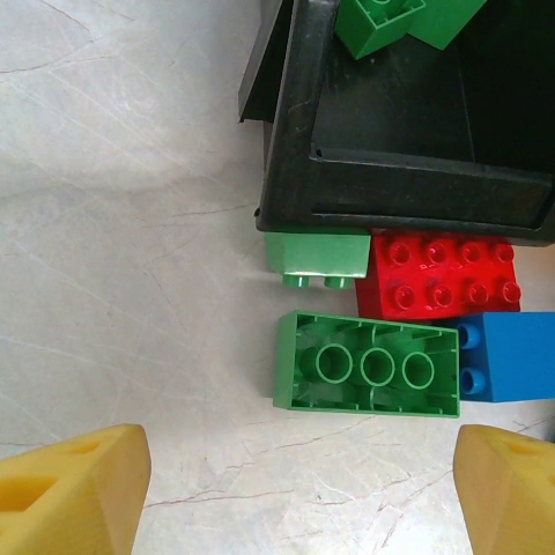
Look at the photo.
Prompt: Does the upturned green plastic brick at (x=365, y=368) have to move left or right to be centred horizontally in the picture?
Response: Left

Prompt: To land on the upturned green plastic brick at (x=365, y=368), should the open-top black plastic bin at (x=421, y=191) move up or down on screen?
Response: Down

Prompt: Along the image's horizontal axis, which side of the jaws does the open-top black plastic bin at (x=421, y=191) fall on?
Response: Right

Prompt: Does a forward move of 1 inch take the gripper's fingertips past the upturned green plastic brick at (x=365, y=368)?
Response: No

